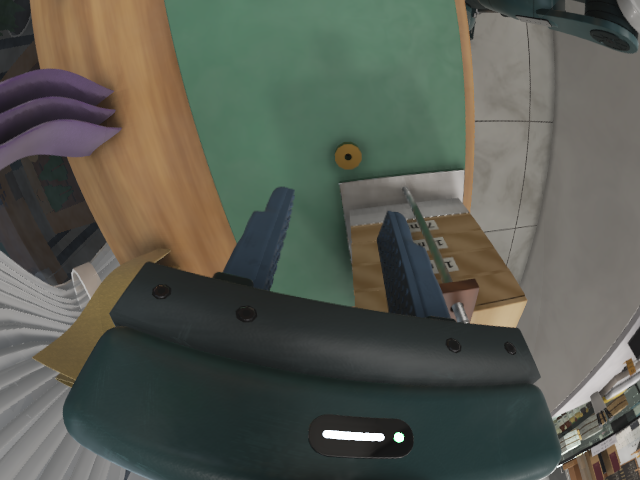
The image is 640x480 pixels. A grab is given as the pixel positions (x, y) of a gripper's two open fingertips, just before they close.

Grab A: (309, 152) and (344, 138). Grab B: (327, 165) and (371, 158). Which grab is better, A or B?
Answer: B

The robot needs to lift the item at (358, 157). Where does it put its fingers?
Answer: [[326, 155], [369, 150]]

